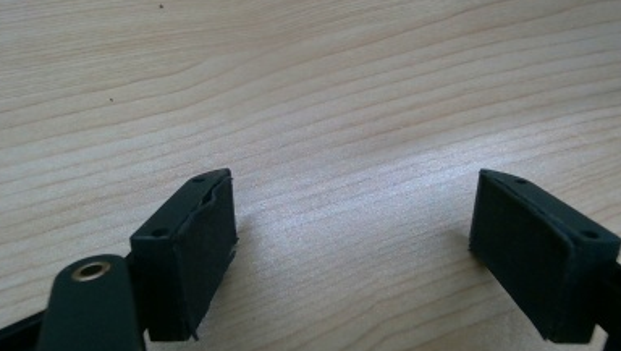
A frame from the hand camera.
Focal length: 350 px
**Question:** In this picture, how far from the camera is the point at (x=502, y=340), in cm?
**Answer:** 9.1 cm

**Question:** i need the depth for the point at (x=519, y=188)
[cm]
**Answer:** 7.7 cm

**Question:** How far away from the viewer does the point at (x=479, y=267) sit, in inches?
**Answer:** 4.0 in

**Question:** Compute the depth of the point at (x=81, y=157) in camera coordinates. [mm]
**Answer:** 122 mm

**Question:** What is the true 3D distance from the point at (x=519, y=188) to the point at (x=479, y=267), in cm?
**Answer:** 3.4 cm

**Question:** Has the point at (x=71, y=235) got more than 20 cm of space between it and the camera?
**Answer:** no

